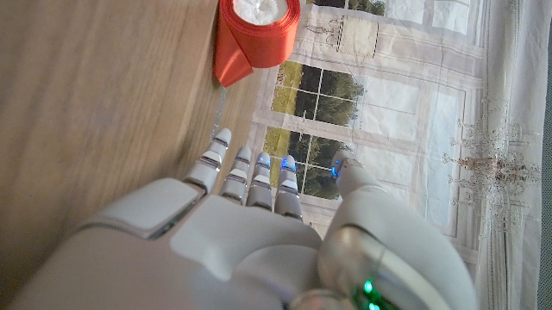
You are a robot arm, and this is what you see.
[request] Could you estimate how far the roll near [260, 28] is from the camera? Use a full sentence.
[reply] The roll near [260, 28] appears at a camera distance of 19.5 centimeters.
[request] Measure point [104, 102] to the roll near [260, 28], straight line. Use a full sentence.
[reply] The distance separating point [104, 102] and the roll near [260, 28] is roughly 15.4 centimeters.
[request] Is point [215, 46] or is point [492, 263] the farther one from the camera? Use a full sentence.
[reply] Of point [215, 46] and point [492, 263], the camera is farther from point [492, 263].
